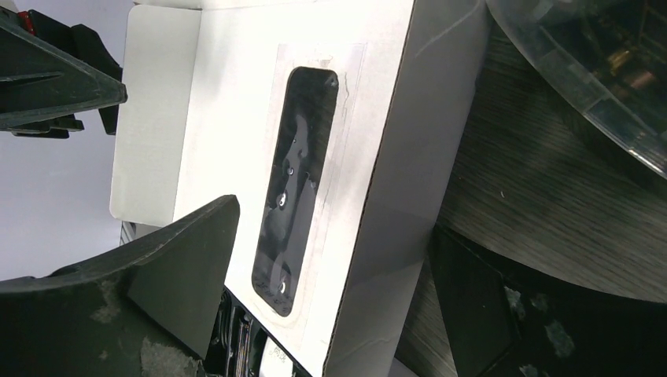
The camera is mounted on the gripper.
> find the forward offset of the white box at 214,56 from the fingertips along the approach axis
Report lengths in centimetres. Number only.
17.4
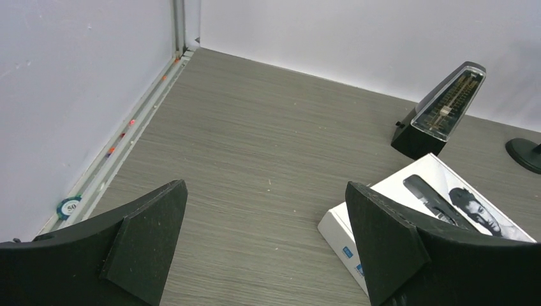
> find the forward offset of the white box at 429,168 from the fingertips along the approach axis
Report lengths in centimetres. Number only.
21.2
